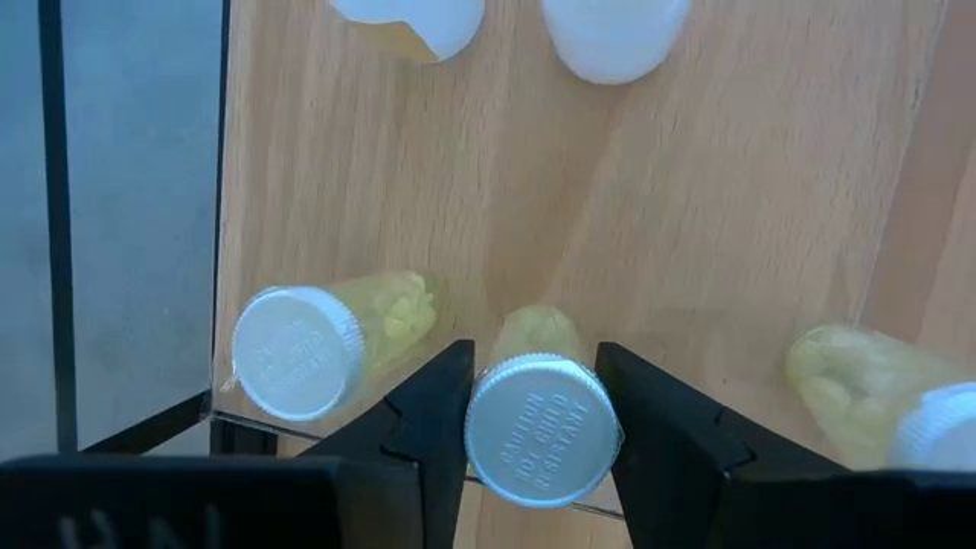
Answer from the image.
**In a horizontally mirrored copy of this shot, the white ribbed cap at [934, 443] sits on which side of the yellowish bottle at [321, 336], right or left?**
left

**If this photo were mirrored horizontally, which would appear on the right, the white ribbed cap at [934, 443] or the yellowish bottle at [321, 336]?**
the yellowish bottle

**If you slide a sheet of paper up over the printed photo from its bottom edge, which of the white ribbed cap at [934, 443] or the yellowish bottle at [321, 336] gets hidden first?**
the white ribbed cap

